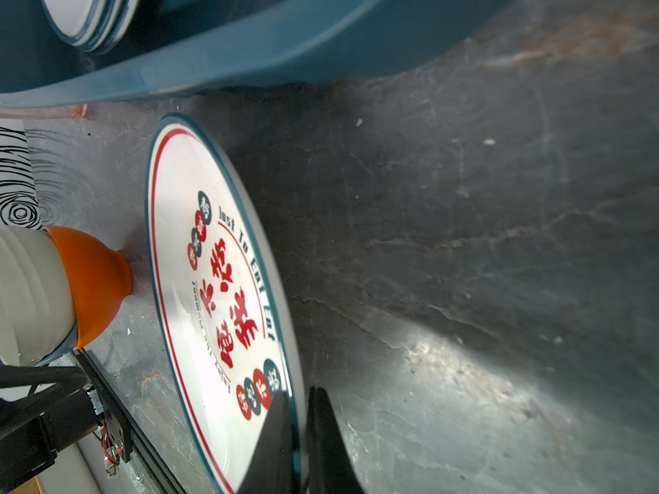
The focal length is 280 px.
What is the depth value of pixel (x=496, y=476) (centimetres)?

~11.3 cm

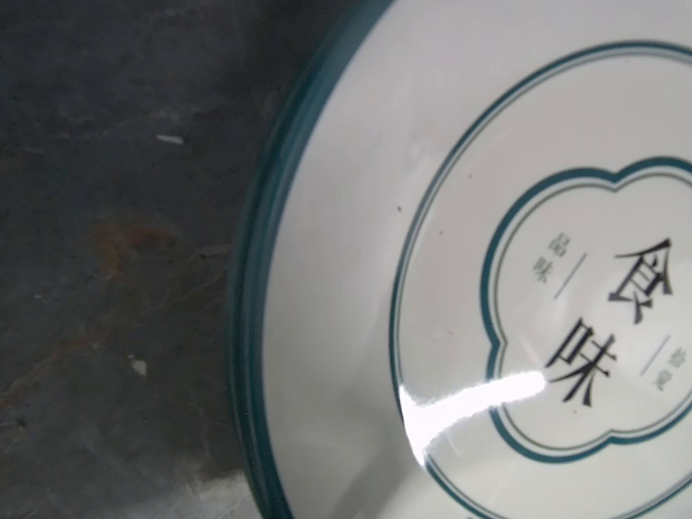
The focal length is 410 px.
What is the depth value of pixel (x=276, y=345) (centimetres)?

~9.2 cm

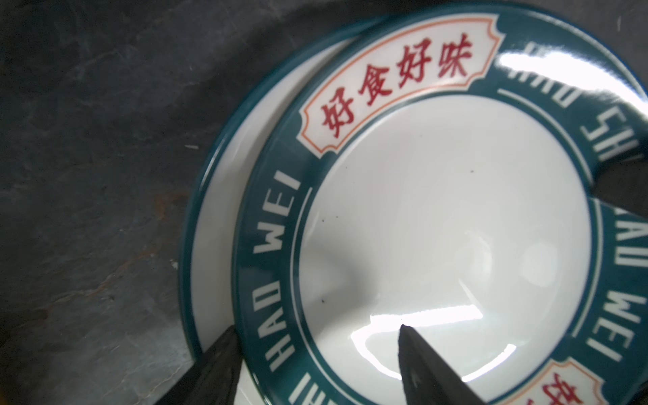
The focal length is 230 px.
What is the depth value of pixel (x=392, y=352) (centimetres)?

~11.6 cm

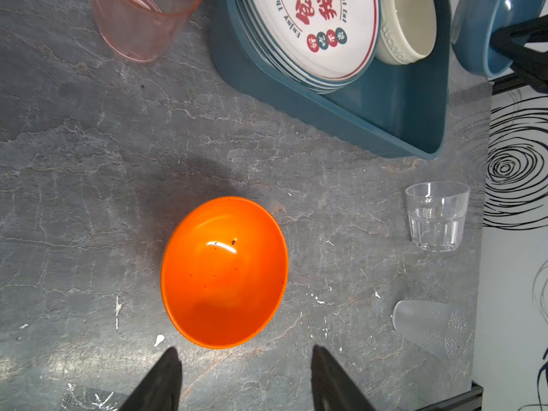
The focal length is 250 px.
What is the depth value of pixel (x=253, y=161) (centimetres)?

~28.0 cm

